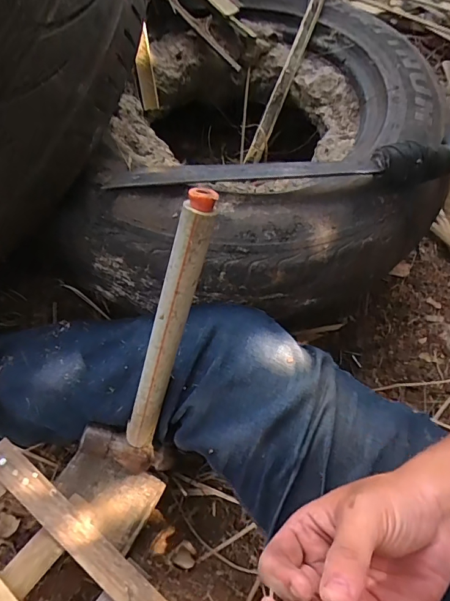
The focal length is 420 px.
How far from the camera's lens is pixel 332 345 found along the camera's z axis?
0.596 meters

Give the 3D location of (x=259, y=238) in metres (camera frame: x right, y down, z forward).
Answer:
(0.034, -0.061, 0.417)

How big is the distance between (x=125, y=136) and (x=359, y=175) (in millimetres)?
303

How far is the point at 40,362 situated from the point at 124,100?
0.378 metres

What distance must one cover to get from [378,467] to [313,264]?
193mm

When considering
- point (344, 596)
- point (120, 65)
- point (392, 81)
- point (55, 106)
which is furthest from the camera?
point (392, 81)

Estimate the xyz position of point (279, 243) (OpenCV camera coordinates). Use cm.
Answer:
(5.3, -5.6, 41.7)

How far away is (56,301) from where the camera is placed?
1.974 feet

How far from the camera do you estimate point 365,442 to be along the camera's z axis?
369 millimetres

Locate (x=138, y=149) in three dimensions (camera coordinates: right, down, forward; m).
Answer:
(-0.111, -0.193, 0.541)

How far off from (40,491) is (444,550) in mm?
341

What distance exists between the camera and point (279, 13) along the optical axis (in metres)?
0.697

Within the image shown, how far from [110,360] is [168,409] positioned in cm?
7.7

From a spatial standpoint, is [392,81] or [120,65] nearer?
[120,65]

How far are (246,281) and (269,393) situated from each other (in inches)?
4.52

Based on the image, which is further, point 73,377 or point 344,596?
point 73,377

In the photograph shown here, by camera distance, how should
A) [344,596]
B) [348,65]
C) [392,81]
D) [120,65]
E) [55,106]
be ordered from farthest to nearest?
[348,65] > [392,81] > [120,65] > [55,106] > [344,596]

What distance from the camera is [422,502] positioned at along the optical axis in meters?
0.239

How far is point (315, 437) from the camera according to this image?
1.199 feet

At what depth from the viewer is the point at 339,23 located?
666 millimetres

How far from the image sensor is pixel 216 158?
2.417ft

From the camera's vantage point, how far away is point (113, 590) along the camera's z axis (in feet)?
1.236
